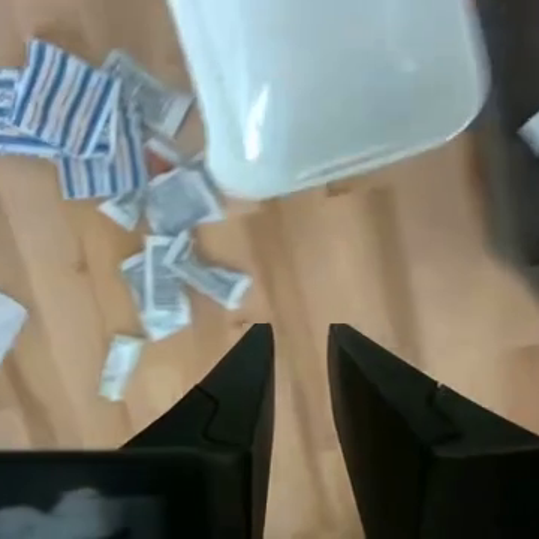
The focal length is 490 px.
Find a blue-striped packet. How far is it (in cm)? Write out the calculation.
Pixel: (68, 95)
Opposite edges: (20, 81), (106, 123)
Apparent size = √((106 − 20)² + (123 − 81)²) = 96 px
Physical size ≈ 6.2 cm
Distance from the camera = focal length × physical size / apparent size = 490 × 6.2 / 96 = 31.6 cm
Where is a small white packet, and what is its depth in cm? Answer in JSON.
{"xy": [125, 345], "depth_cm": 35.3}
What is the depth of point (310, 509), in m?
0.372
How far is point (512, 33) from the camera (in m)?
0.289
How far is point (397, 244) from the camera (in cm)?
32.2
